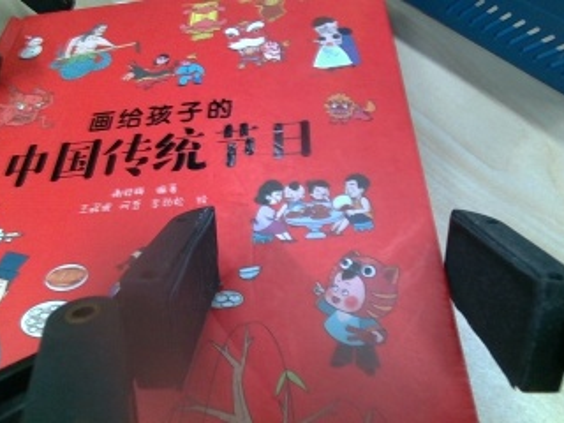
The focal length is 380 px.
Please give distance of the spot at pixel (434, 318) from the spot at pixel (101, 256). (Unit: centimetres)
As the crow flies, the spot at pixel (434, 318) to the spot at pixel (101, 256) is 8.6 cm.
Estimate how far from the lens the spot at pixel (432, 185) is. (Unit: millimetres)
The distance from the camera to the spot at pixel (432, 185) is 144 mm.
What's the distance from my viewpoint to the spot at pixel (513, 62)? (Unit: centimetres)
The spot at pixel (513, 62) has a depth from the camera of 16.3 cm.
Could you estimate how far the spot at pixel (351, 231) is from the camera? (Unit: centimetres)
From the viewpoint of this photo, the spot at pixel (351, 231) is 9.9 cm away.
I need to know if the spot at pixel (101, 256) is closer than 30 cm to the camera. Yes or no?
yes
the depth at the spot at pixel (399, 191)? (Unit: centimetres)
The camera is separated from the spot at pixel (399, 191) by 10.4 cm.
